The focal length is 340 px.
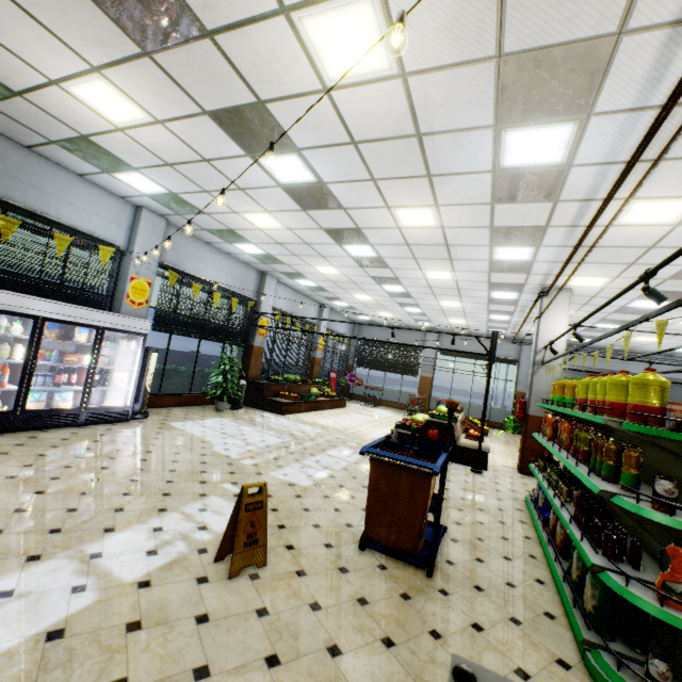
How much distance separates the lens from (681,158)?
155 inches

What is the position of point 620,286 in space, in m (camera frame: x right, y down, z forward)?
(6.75, -1.33, 8.23)

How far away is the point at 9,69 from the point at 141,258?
427 cm

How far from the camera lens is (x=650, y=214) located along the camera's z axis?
5.14m

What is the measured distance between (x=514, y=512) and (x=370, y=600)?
13.3ft

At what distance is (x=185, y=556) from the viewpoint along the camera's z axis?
3197 mm

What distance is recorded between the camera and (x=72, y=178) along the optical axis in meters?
7.02

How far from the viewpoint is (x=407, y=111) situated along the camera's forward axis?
154 inches

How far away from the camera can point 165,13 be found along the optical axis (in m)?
3.22

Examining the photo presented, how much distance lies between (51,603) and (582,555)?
13.8ft

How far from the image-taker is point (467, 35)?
117 inches

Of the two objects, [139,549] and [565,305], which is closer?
[139,549]

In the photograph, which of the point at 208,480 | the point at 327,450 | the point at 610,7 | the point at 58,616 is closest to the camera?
the point at 58,616

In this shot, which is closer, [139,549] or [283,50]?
[139,549]

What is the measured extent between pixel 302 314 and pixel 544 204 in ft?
38.9

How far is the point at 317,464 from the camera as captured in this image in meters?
6.79

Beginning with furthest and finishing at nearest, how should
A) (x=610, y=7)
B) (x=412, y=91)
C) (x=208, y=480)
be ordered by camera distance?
(x=208, y=480) → (x=412, y=91) → (x=610, y=7)

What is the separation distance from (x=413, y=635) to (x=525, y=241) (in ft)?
21.7

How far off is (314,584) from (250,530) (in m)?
0.76

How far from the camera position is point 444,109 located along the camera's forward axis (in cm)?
380

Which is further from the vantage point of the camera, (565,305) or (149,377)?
(565,305)

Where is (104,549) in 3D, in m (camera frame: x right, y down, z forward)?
(-2.15, 1.90, 3.11)

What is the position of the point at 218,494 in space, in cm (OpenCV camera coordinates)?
(-166, 210, 464)
